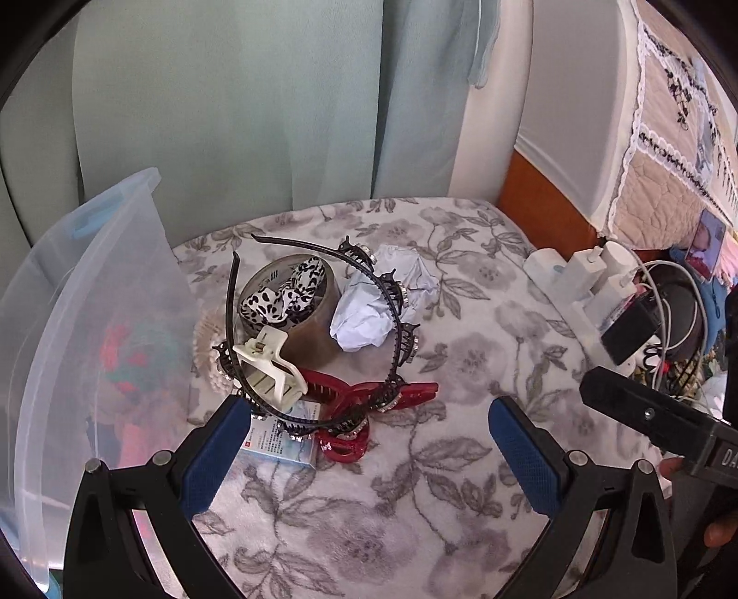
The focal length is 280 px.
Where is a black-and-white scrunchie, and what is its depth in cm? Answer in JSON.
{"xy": [267, 306], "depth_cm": 17.7}
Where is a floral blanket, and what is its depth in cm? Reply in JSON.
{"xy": [431, 514], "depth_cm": 15.8}
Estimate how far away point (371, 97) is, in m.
0.24
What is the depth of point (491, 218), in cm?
37.5
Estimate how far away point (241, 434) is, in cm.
9.1
